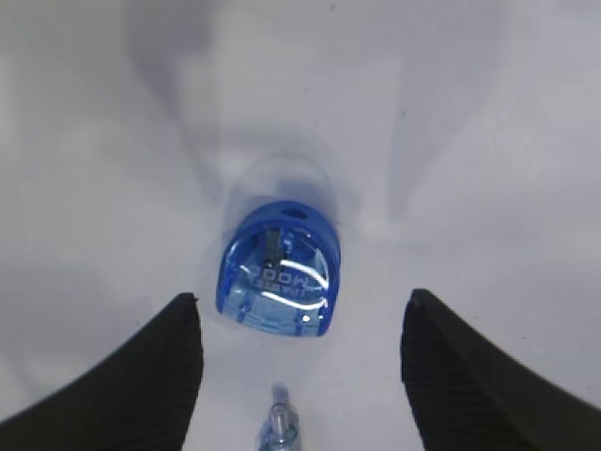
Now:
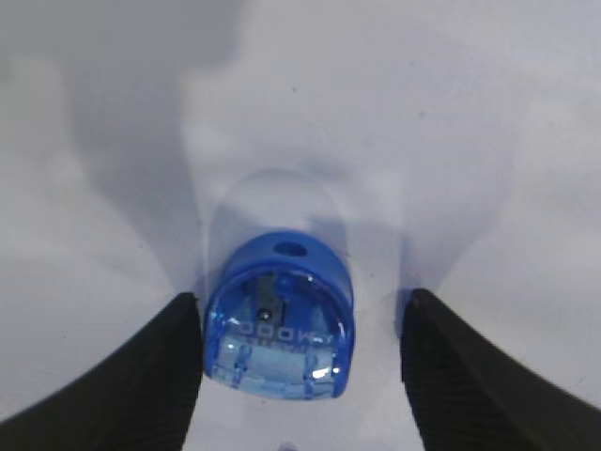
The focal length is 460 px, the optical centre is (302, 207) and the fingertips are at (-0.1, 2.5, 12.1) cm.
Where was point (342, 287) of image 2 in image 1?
[333, 246]
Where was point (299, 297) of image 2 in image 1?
[298, 249]
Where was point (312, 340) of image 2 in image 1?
[305, 285]
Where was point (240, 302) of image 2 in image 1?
[250, 252]
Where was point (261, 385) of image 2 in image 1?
[260, 323]
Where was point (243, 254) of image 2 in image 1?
[255, 215]
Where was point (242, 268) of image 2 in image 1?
[254, 224]
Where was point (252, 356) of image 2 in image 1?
[255, 300]
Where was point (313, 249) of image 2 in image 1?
[311, 215]
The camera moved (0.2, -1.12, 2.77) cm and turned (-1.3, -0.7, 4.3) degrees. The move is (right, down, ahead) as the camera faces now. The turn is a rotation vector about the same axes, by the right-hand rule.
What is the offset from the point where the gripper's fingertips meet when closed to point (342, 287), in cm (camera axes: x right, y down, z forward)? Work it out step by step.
In image 1: (333, 246)
Lens distortion: small
With the camera's turn undone = (333, 246) rotated by (1.3, 0.7, -4.3) degrees = (341, 233)
Parallax in y = 233 - 287 = -54 px
Pixels from centre = 233 - 207 = 26 px
Depth = (focal length × move down - pixels from centre × move ahead) / parallax = (460 × (-1.12) - 26 × 2.77) / (-54) = (-515.2 - 72.02) / (-54) = -587.22 / (-54) = 10.9 cm
Right of the camera = (x - centre x) × depth / focal length = (342 - 302) × 10.9 / 460 = 0.9 cm
Down from the camera = (y - centre y) × depth / focal length = (287 - 207) × 10.9 / 460 = 1.9 cm
From the fingertips = (right, down, depth) - fingertips = (0.9, 1.9, 10.9) - (-0.1, 2.5, 12.1) = (1.0, -0.6, -1.2) cm
Is that point where the fingertips would close? maybe
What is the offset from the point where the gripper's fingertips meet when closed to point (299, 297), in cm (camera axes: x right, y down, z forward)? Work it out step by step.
In image 1: (298, 249)
Lens distortion: small
With the camera's turn undone = (298, 249) rotated by (1.3, 0.7, -4.3) degrees = (306, 238)
Parallax in y = 238 - 297 = -59 px
Pixels from centre = 238 - 207 = 31 px
Depth = (focal length × move down - pixels from centre × move ahead) / parallax = (460 × (-1.12) - 31 × 2.77) / (-59) = (-515.2 - 85.87) / (-59) = -601.07 / (-59) = 10.2 cm
Right of the camera = (x - centre x) × depth / focal length = (299 - 302) × 10.2 / 460 = -0.1 cm
Down from the camera = (y - centre y) × depth / focal length = (297 - 207) × 10.2 / 460 = 2.0 cm
From the fingertips = (right, down, depth) - fingertips = (-0.1, 2.0, 10.2) - (-0.1, 2.5, 12.1) = (0.0, -0.5, -1.9) cm
Is that point where the fingertips would close? maybe
